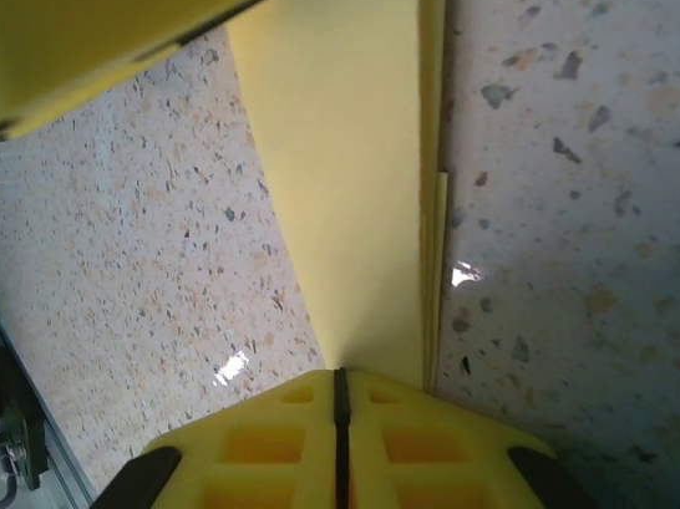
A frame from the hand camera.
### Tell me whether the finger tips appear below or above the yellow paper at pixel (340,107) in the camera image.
below

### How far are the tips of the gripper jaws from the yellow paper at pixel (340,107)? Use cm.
5.4

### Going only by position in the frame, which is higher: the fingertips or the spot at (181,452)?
the fingertips

